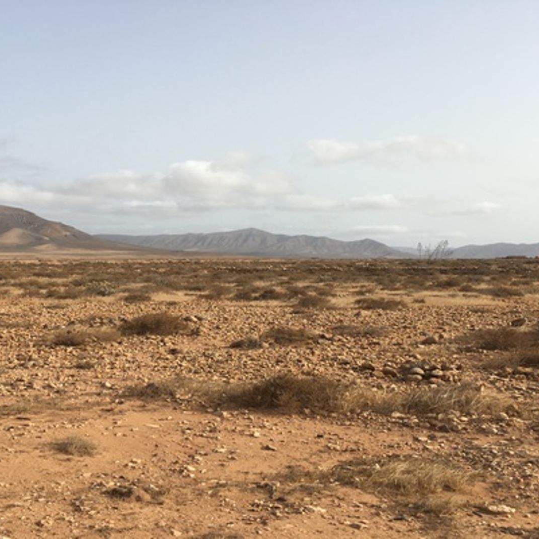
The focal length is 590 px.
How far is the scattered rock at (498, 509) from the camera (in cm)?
481.6
